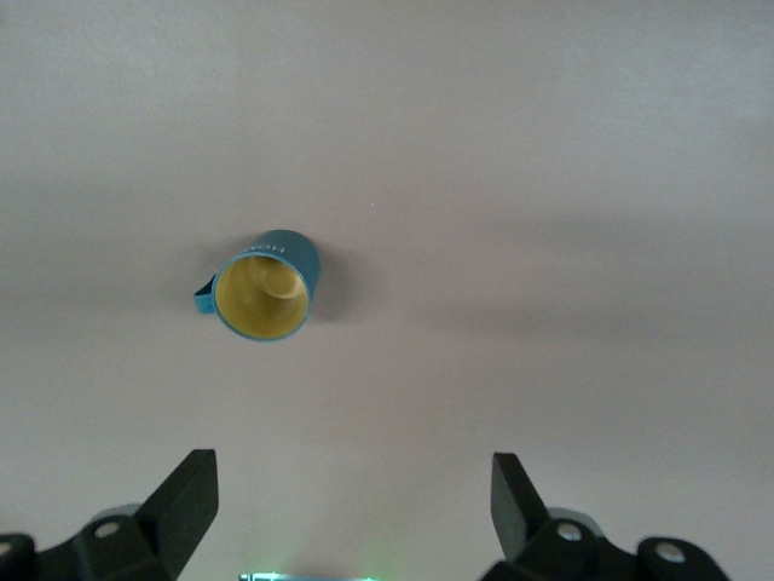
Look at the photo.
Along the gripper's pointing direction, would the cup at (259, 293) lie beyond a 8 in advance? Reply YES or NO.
YES
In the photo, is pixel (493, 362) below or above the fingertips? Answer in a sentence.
In the photo, pixel (493, 362) is above the fingertips.
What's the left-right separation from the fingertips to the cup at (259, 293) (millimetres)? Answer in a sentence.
Laterally, the cup at (259, 293) lies away from the gripper tips by 121 mm left.
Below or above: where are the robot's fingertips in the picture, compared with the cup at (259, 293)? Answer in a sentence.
In the picture, the robot's fingertips are below the cup at (259, 293).
